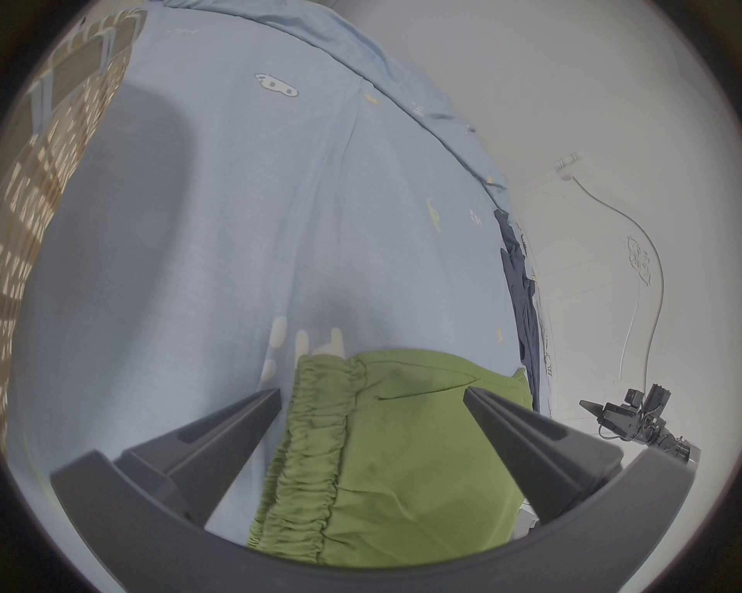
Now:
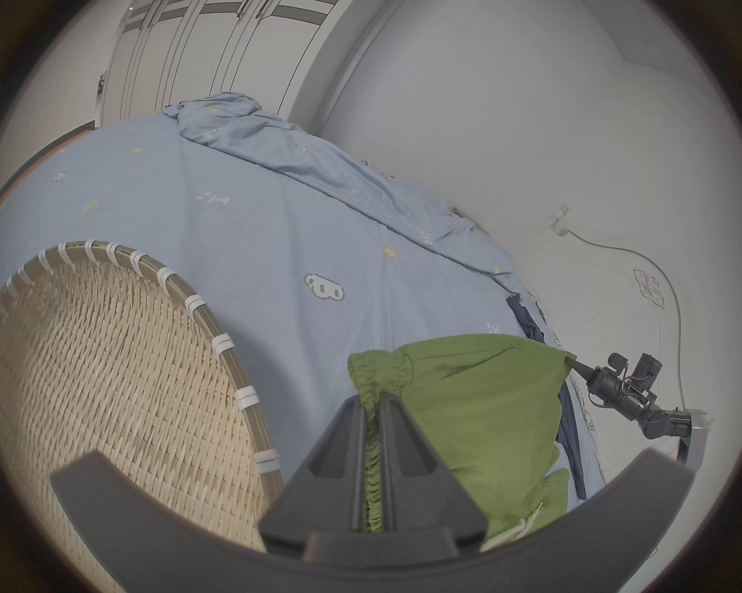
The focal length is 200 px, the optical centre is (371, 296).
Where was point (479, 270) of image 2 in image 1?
[470, 170]
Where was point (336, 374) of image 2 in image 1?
[257, 141]
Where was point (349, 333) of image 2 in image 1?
[290, 119]
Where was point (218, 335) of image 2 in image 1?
moved
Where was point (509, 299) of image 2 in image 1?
[497, 212]
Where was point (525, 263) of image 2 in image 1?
[520, 196]
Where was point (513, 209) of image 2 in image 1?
[521, 142]
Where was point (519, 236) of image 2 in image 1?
[521, 169]
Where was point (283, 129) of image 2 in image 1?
out of view
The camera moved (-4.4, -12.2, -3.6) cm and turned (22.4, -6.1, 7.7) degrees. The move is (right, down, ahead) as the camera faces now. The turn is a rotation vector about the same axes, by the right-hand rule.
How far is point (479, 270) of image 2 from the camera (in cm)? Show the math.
In image 1: (470, 170)
Lens distortion: too large to triangulate
Estimated depth ≈ 63.6 cm
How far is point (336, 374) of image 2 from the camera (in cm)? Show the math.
In image 1: (257, 141)
Lens distortion: too large to triangulate
Estimated depth ≈ 18.1 cm
